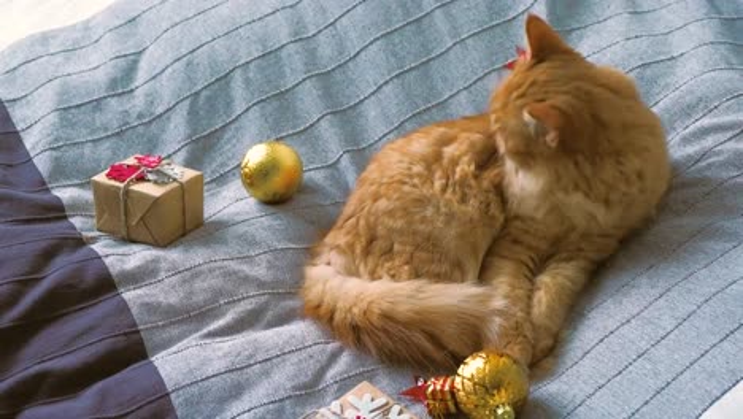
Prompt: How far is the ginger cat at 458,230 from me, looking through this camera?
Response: 1.19 m

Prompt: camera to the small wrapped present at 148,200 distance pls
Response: 1.22 m

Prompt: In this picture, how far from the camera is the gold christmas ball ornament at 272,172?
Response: 1.27 m

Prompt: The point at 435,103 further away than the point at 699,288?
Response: Yes

